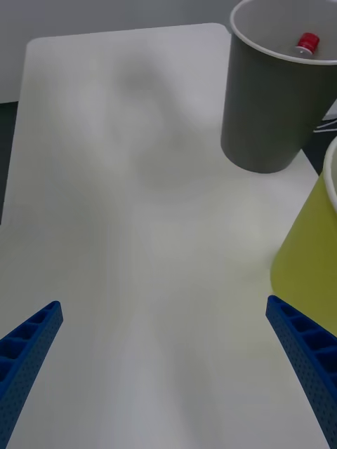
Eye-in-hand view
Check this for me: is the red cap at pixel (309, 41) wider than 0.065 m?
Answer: no
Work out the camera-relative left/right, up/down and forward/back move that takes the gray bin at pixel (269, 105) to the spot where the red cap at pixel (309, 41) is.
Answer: right: 0.085 m, then up: 0.130 m, then forward: 0.049 m
